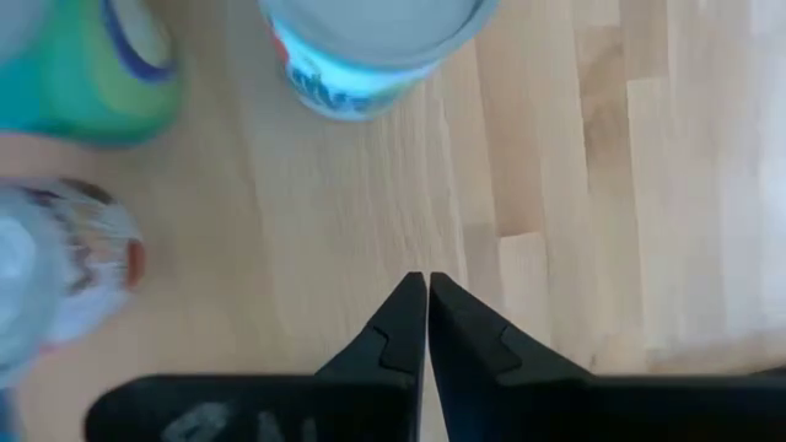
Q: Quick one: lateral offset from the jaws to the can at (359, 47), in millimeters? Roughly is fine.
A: 19 mm to the left
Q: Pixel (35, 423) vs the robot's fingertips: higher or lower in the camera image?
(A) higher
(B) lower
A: (B) lower
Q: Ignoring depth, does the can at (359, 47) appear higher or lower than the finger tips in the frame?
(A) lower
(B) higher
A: (B) higher
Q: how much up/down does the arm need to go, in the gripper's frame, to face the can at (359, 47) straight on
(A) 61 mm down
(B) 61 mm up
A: (B) 61 mm up
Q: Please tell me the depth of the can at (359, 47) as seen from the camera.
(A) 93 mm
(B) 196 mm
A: (A) 93 mm
